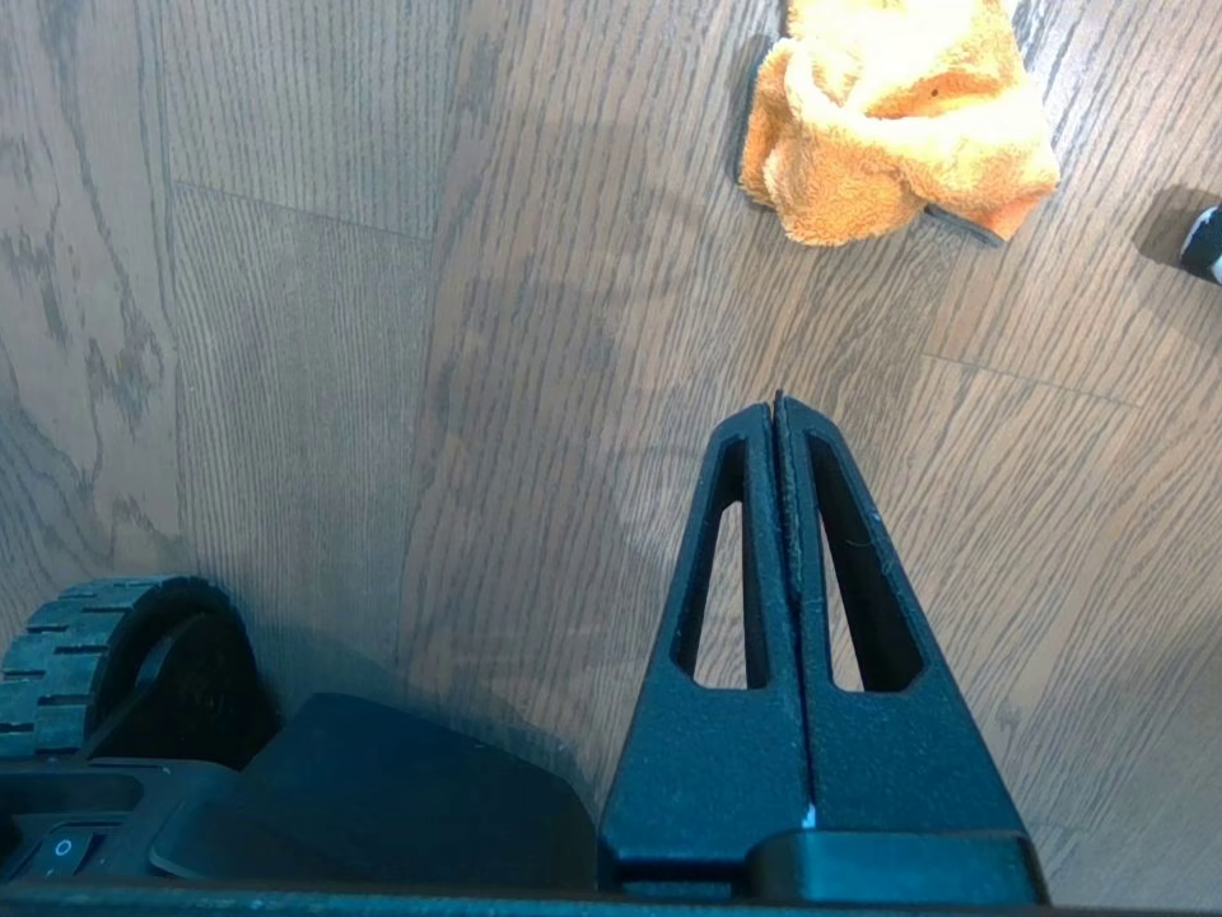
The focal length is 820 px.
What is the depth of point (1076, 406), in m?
0.437
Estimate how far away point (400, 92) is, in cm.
37.0
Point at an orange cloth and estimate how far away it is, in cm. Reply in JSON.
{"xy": [899, 125], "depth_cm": 30.6}
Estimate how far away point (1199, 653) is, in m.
0.509
